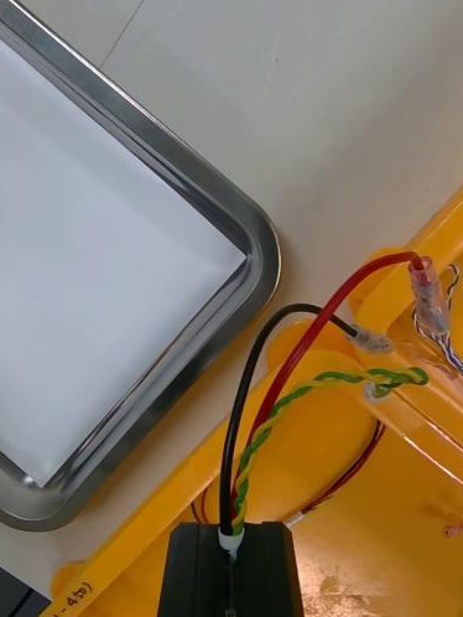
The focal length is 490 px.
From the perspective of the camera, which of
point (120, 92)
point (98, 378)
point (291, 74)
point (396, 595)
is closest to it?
point (120, 92)

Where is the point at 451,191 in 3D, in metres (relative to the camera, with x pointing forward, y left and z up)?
(0.257, -0.117, 0.062)

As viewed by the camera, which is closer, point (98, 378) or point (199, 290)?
point (199, 290)

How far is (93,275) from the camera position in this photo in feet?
0.934

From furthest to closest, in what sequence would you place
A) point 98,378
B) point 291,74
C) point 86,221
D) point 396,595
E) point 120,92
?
point 396,595
point 98,378
point 86,221
point 291,74
point 120,92

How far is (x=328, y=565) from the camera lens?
334 mm

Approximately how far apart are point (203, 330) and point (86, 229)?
8.8 cm

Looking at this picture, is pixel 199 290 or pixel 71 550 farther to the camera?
pixel 71 550

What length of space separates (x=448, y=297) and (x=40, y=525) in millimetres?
284

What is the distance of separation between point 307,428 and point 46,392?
0.546 feet

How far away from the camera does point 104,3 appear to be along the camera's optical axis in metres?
0.243

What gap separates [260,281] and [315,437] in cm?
11.6

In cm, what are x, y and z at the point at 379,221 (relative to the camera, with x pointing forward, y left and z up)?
(26.5, -8.1, 4.8)

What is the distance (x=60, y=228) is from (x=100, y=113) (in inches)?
2.69

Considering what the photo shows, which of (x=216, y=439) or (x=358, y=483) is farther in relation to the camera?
(x=358, y=483)

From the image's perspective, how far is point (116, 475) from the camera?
0.330m

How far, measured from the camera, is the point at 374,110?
24.8cm

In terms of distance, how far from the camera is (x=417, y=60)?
0.239 m

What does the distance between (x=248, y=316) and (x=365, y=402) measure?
0.072 m

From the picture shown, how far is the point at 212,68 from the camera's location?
248 millimetres

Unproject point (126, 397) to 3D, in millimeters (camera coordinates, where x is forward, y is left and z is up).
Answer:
(307, 65, -55)

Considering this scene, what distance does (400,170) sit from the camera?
10.07 inches

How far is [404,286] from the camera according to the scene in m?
0.207
